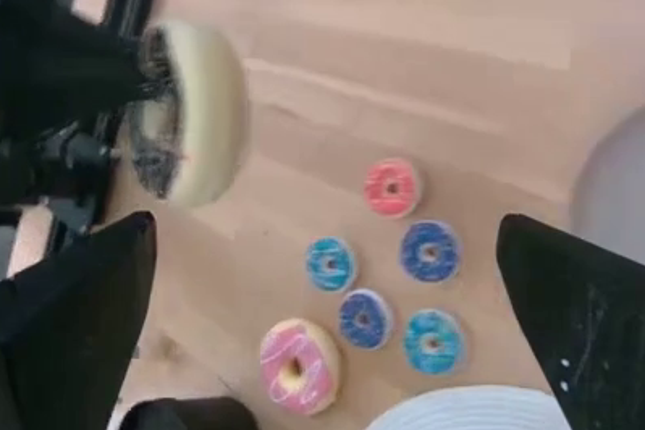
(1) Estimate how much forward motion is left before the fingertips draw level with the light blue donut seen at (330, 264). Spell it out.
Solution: Thirty-one centimetres
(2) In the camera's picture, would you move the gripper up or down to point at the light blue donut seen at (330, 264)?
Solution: Down
